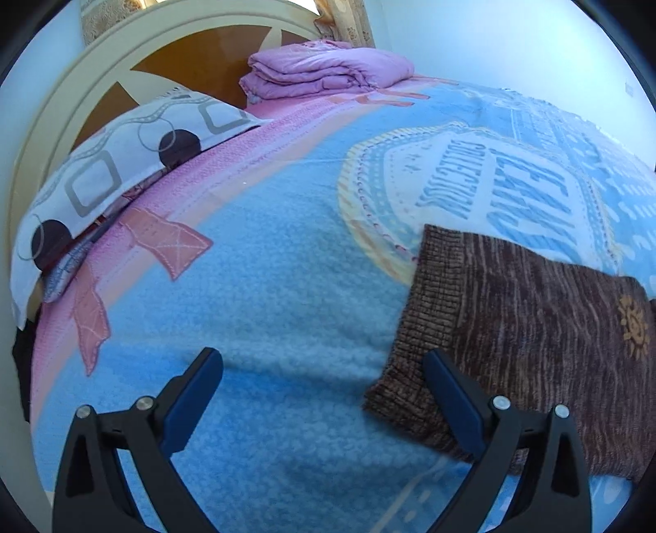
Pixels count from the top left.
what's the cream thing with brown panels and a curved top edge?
It's the headboard of the bed.
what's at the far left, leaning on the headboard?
a patterned pillow
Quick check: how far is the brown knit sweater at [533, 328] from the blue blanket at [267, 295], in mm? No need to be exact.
156
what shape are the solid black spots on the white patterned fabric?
round
